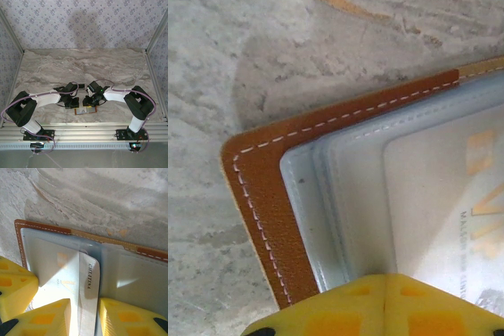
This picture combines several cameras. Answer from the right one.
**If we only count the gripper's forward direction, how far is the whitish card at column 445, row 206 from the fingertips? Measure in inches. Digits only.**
0.4

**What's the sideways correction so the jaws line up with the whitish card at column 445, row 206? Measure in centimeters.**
right by 1.6

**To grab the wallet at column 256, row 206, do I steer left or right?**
left

